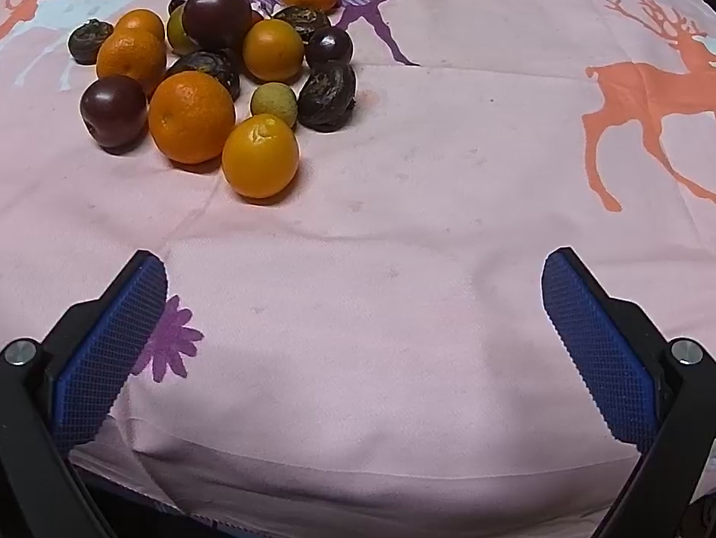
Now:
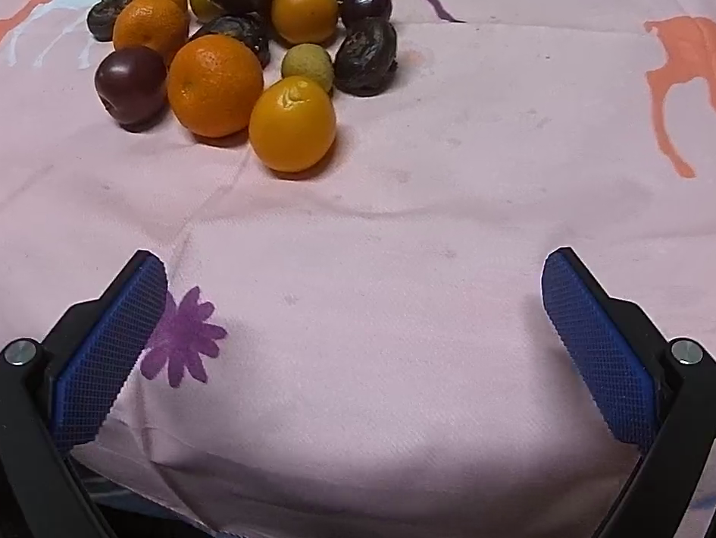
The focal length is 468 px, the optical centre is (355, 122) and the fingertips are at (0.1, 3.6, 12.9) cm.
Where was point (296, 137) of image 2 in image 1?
[264, 168]
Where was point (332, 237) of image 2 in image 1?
[295, 257]
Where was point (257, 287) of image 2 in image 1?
[228, 298]
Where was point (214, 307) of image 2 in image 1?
[192, 314]
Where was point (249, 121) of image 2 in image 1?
[222, 151]
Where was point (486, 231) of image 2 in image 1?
[427, 256]
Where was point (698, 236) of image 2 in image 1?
[620, 263]
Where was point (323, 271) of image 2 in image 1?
[286, 285]
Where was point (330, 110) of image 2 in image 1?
[294, 144]
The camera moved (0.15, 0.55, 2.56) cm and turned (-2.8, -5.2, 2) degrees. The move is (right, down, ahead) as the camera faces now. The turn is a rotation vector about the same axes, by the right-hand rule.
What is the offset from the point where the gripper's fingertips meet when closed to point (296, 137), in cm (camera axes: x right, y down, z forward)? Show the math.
Match in image 1: (264, 168)
Lens distortion: too large to triangulate
Depth: about 17.7 cm
Right of the camera = (x - centre x) * depth / focal length = (296 - 355) * 17.7 / 468 = -2.2 cm
Down from the camera = (y - centre y) * depth / focal length = (137 - 122) * 17.7 / 468 = 0.6 cm
From the fingertips = (right, down, depth) - fingertips = (-2.2, 0.6, 17.7) - (0.1, 3.6, 12.9) = (-2.3, -3.0, 4.8) cm
Between the fingers? no
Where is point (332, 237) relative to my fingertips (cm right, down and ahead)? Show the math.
Match in image 1: (295, 257)
Lens distortion: too large to triangulate
Depth: about 15.3 cm
Right of the camera = (x - centre x) * depth / focal length = (332 - 355) * 15.3 / 468 = -0.8 cm
Down from the camera = (y - centre y) * depth / focal length = (237 - 122) * 15.3 / 468 = 3.8 cm
From the fingertips = (right, down, depth) - fingertips = (-0.8, 3.8, 15.3) - (0.1, 3.6, 12.9) = (-0.9, 0.2, 2.4) cm
Between the fingers? no
